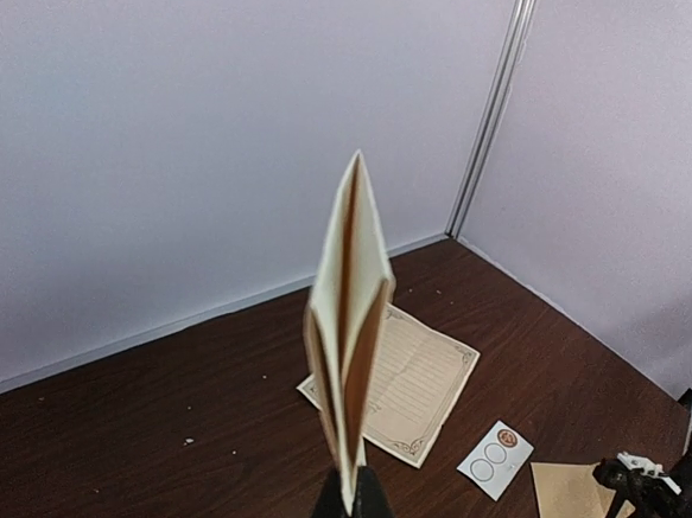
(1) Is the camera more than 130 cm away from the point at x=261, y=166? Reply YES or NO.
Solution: NO.
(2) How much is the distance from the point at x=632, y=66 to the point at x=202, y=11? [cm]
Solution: 75.8
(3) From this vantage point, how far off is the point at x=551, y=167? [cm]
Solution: 78.5
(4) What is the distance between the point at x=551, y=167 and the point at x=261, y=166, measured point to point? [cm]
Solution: 62.1
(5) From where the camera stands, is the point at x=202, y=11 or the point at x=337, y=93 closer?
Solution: point at x=202, y=11
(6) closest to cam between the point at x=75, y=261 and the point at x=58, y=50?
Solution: point at x=58, y=50
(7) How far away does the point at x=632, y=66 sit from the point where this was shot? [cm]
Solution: 58.7
